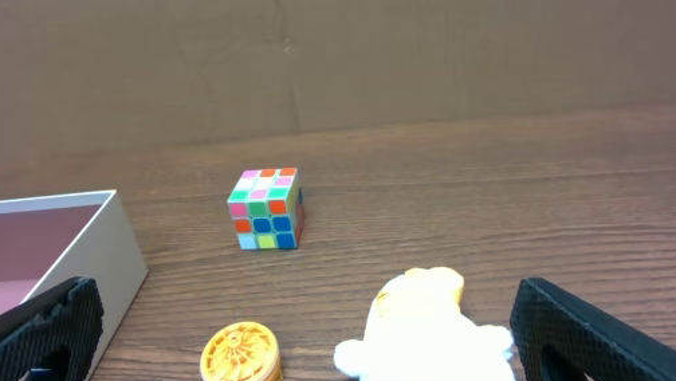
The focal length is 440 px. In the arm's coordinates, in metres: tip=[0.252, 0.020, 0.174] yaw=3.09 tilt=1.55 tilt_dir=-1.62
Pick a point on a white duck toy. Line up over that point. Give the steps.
White duck toy: at (425, 348)
Spot straight below the gripper: below the picture
Offset right in the picture ≈ 0.044 m
Offset up in the picture ≈ 0.077 m
Picture right, in the arm's axes = (cos(yaw), sin(yaw)) = (cos(3.09), sin(3.09)) = (-0.999, 0.052)
Picture up, in the arm's axes = (-sin(yaw), cos(yaw)) = (-0.052, -0.999)
Move = offset right × picture right + offset up × picture up = 0.044 × (-0.999, 0.052) + 0.077 × (-0.052, -0.999) = (-0.048, -0.075) m
Target = tip + move = (0.252, 0.020) + (-0.048, -0.075) = (0.204, -0.055) m
Length of the move = √((-0.048)² + (-0.075)²) = 0.089 m
Lined up before the move (within 0.02 m)? 0.089 ≥ 0.02, so no
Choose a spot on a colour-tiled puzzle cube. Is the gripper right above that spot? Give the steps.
Colour-tiled puzzle cube: at (264, 203)
Spot straight below the gripper: below the picture
Offset right in the picture ≈ -0.055 m
Offset up in the picture ≈ 0.253 m
Picture right, in the arm's axes = (cos(yaw), sin(yaw)) = (cos(3.09), sin(3.09)) = (-0.999, 0.052)
Picture up, in the arm's axes = (-sin(yaw), cos(yaw)) = (-0.052, -0.999)
Move = offset right × picture right + offset up × picture up = -0.055 × (-0.999, 0.052) + 0.253 × (-0.052, -0.999) = (0.042, -0.256) m
Target = tip + move = (0.252, 0.020) + (0.042, -0.256) = (0.294, -0.236) m
Length of the move = √(0.042² + (-0.256)²) = 0.259 m
Lined up (within 0.02 m)? 0.259 ≥ 0.02, so no
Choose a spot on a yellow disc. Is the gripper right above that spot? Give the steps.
Yellow disc: at (240, 360)
Spot straight below the gripper: below the picture
Offset right in the picture ≈ -0.064 m
Offset up in the picture ≈ 0.118 m
Picture right, in the arm's axes = (cos(yaw), sin(yaw)) = (cos(3.09), sin(3.09)) = (-0.999, 0.052)
Picture up, in the arm's axes = (-sin(yaw), cos(yaw)) = (-0.052, -0.999)
Move = offset right × picture right + offset up × picture up = -0.064 × (-0.999, 0.052) + 0.118 × (-0.052, -0.999) = (0.058, -0.121) m
Target = tip + move = (0.252, 0.020) + (0.058, -0.121) = (0.310, -0.101) m
Length of the move = √(0.058² + (-0.121)²) = 0.134 m
Lined up (within 0.02 m)? 0.134 ≥ 0.02, so no
